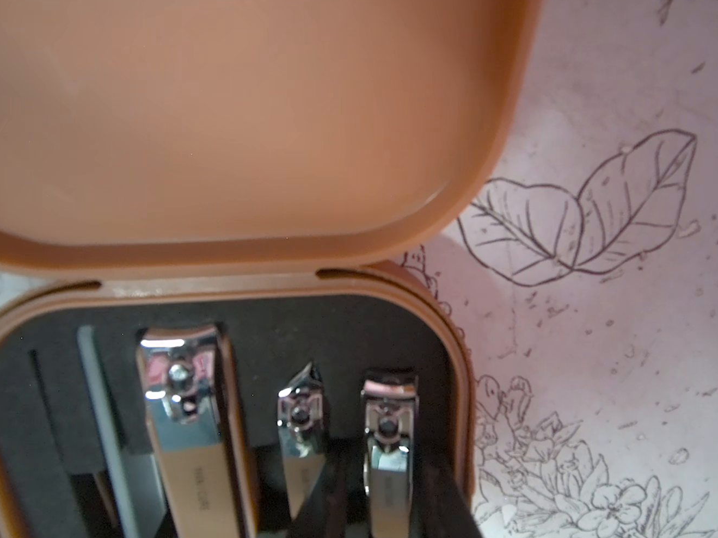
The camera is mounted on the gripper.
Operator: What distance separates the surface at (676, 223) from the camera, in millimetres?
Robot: 93 mm
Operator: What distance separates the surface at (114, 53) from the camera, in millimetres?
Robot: 65 mm
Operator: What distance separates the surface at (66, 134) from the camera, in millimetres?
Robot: 71 mm
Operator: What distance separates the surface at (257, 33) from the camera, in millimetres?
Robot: 65 mm
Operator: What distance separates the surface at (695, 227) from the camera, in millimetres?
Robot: 93 mm
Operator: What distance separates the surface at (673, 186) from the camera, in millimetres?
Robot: 90 mm
